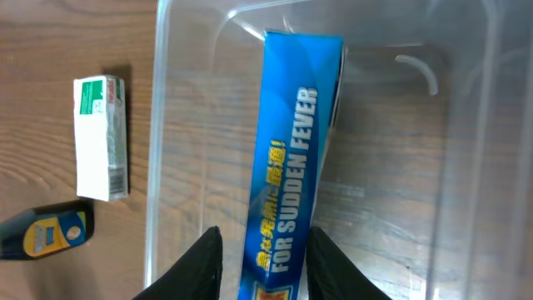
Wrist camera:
Would the left-right distance between the small dark bottle at (51,228) and the blue packet at (302,62) start shrinking if the small dark bottle at (51,228) rolled toward the right of the picture?
yes
Tapping the small dark bottle at (51,228) on its right side as the camera sees it: will that move the small dark bottle at (51,228) away from the blue packet at (302,62)?
yes
Suppose two copies of the container at (425,207) slid sideways at the same speed in opposite directions. Which way, left or right, is the one that exits the photo last going?
left
